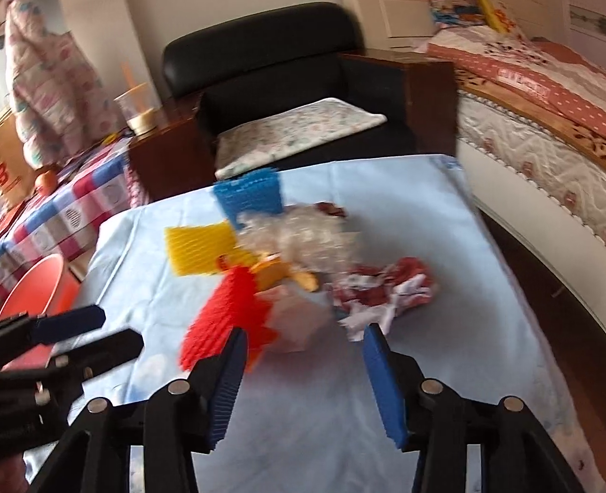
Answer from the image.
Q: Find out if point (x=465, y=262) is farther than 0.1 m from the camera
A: yes
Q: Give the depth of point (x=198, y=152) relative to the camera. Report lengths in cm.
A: 62.6 cm
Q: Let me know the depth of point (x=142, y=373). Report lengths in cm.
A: 21.8 cm
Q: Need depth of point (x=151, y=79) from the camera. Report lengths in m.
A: 0.968 m
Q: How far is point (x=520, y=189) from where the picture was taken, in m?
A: 0.642 m
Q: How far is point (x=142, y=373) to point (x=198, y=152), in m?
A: 0.537 m
